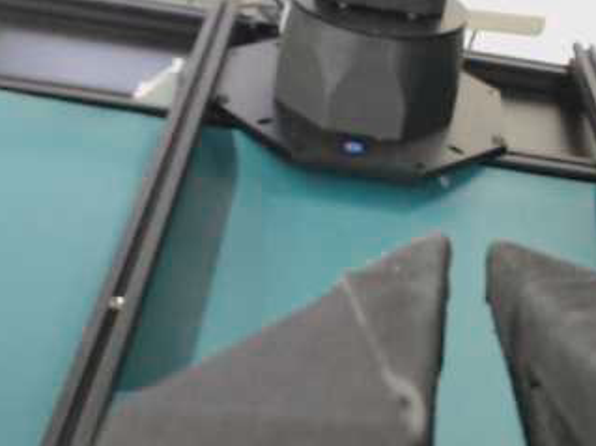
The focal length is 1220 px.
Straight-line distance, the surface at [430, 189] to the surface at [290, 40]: 14 cm.
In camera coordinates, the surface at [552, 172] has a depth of 84 cm.
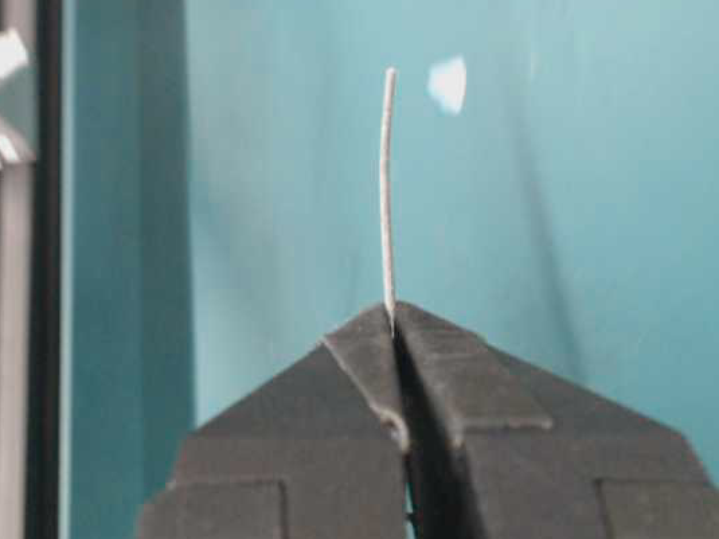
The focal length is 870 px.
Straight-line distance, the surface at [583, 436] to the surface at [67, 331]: 16 cm.
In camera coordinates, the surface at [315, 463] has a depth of 8 cm.
